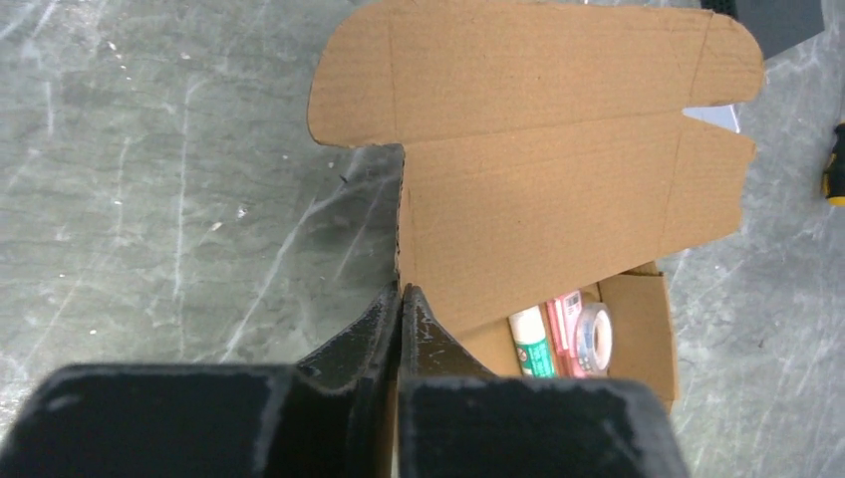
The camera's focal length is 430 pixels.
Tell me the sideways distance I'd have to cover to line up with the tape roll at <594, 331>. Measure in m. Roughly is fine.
right 0.12 m
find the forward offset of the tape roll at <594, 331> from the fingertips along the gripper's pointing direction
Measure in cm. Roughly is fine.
roughly 5 cm
